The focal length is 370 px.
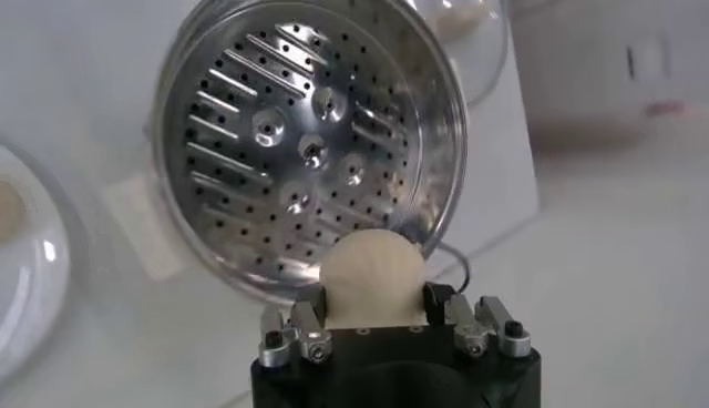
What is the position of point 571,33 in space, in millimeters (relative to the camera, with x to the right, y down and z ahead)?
(510, -422, 862)

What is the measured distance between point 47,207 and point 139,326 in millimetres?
179

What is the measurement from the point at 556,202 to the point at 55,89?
0.899m

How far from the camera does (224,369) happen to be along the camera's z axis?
53.4 centimetres

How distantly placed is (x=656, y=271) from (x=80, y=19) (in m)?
0.801

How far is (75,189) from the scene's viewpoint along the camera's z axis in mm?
417

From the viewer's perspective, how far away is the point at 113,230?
1.448 ft

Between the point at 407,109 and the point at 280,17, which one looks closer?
the point at 280,17

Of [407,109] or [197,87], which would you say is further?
[407,109]

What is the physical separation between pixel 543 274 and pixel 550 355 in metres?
0.186

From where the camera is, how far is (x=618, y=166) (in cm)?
89.7

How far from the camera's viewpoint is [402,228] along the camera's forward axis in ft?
1.374

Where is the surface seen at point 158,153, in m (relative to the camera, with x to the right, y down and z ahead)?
(-0.154, -0.044, 0.281)

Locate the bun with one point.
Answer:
(373, 278)

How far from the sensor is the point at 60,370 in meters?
0.435

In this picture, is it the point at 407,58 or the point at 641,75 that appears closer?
the point at 407,58

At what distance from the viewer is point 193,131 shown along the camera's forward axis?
337 millimetres

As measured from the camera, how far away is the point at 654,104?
761mm
